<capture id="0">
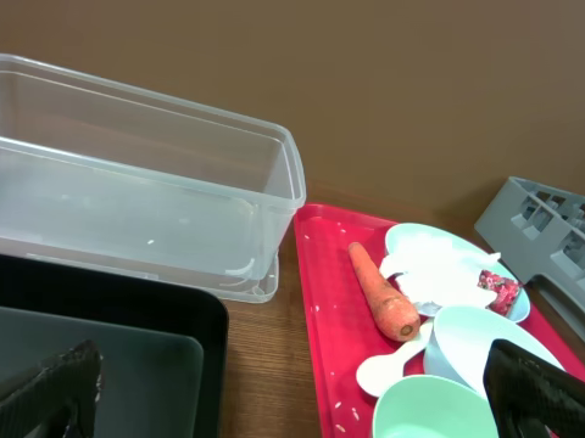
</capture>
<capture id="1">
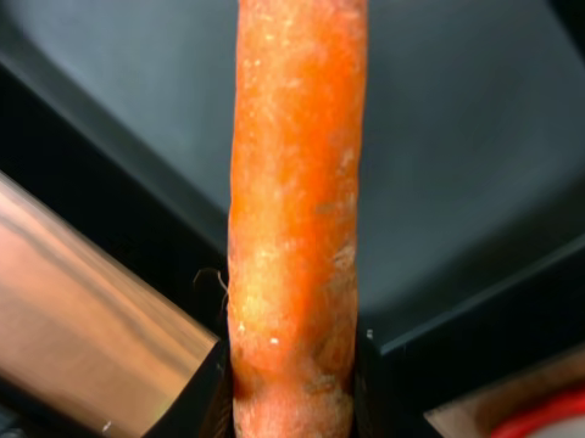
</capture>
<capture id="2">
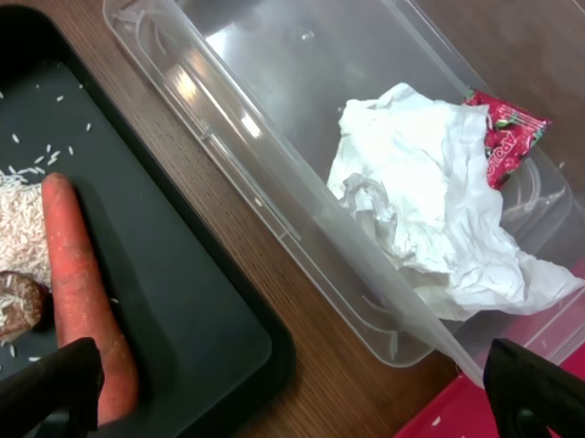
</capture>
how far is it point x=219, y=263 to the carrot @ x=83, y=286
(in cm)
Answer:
8.0 centimeters
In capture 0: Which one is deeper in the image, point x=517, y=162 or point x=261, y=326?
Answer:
point x=517, y=162
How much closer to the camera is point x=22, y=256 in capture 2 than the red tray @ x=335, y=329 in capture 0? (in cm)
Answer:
12.1 centimeters
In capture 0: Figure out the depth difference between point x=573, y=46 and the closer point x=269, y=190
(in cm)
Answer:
7.8 centimeters
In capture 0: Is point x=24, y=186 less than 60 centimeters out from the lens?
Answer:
yes
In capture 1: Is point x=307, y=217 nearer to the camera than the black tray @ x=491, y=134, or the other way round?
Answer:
point x=307, y=217
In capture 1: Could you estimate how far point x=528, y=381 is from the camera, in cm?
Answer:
22.1 centimeters
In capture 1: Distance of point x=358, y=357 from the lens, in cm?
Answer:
7.9 centimeters
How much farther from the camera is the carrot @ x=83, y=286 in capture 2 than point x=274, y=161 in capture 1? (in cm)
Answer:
15.2 centimeters
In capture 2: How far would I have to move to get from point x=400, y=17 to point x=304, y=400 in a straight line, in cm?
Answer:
28.4 centimeters
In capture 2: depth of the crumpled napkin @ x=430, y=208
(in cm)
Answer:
21.2 centimeters
